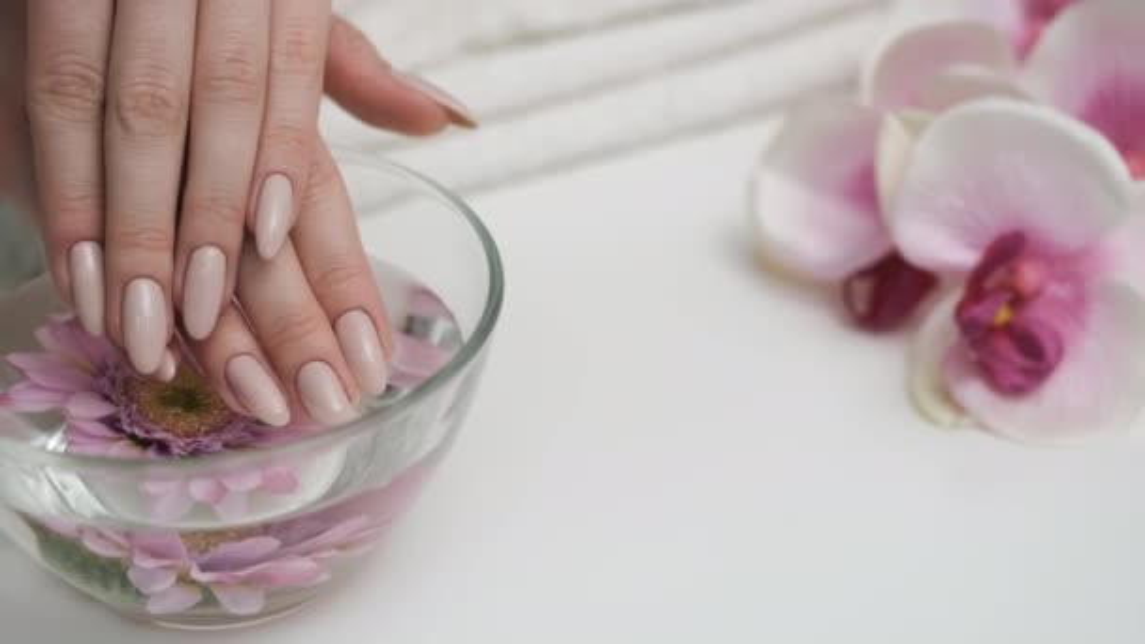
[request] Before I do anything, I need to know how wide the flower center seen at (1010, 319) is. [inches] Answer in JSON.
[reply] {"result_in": 0.7}
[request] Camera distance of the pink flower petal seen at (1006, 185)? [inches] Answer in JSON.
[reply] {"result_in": 16.8}
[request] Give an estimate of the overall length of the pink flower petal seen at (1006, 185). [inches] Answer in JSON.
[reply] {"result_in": 1.8}
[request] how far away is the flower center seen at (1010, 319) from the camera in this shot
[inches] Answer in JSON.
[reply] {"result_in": 16.8}
